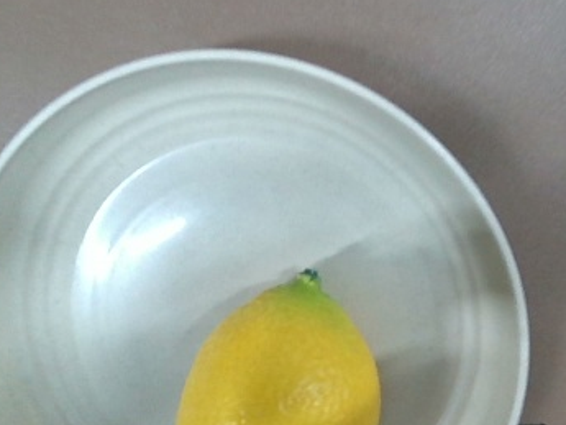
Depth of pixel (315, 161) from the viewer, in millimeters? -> Around 219 millimeters.
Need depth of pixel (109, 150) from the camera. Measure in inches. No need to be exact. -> Its depth is about 9 inches.
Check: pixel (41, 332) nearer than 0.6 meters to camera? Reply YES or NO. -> YES.
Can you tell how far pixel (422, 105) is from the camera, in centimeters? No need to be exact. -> It's 22 centimeters away.
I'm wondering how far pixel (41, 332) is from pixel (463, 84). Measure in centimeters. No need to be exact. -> Just about 18 centimeters.
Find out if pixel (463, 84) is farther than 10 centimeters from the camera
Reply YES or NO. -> YES.
